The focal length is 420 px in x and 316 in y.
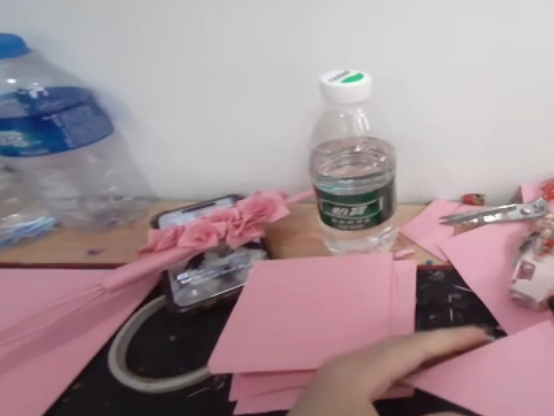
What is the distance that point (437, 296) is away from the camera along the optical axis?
1.206 ft

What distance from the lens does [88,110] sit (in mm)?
422

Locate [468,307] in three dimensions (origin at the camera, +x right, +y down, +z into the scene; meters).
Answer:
(0.142, 0.111, 0.352)

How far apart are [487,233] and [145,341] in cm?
26.6

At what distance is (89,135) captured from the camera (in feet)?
1.420

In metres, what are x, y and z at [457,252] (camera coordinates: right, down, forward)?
(0.150, 0.062, 0.391)

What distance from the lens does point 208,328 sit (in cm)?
40.0

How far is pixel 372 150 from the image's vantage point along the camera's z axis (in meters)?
0.326

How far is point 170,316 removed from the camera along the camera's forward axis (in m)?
0.416

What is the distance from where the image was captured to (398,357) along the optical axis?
261 millimetres

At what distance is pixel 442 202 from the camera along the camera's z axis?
17.49 inches

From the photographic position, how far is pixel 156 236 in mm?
434

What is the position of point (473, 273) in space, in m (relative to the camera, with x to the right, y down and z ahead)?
(0.154, 0.083, 0.368)
